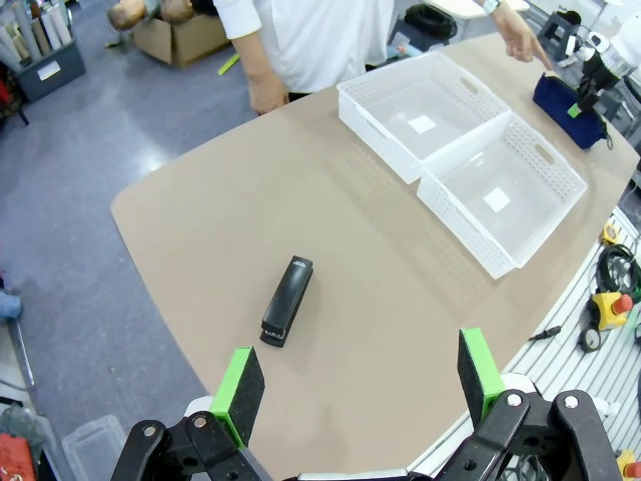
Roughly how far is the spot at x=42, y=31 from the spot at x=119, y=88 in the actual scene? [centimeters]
Roughly 78.8 centimeters
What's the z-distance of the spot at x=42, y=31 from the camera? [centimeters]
Roughly 160.2 centimeters
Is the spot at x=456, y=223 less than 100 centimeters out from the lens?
Yes
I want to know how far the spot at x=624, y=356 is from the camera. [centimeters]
Roughly 61.4 centimeters
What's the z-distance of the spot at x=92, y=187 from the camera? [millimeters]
Roughly 1628 millimeters
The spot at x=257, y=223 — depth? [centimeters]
Roughly 54.5 centimeters
